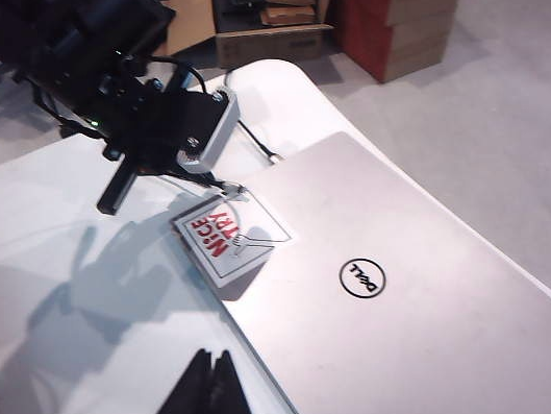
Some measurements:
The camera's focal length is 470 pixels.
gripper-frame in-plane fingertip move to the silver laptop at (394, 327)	0.113 m right, 0.218 m down
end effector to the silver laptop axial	0.209 m
